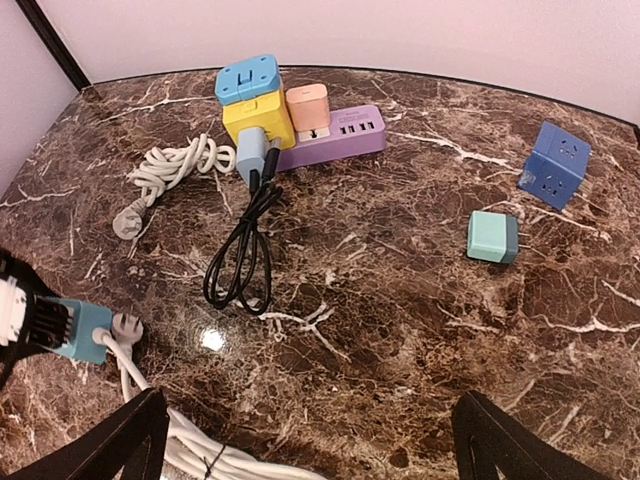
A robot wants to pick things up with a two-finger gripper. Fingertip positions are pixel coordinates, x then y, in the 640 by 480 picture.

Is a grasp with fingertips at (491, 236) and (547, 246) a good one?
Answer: No

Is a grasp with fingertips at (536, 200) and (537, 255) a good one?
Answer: No

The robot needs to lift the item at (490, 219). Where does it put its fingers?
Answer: [[455, 235], [520, 248]]

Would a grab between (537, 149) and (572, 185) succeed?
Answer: No

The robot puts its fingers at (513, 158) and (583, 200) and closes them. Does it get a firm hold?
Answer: Yes

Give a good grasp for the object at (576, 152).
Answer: [[521, 149], [584, 186]]

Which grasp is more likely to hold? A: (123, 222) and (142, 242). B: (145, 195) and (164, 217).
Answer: A

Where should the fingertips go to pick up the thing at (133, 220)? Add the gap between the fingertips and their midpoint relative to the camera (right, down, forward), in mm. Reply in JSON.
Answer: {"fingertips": [[114, 255], [153, 206]], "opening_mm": 75, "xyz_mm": [-210, -12, 372]}

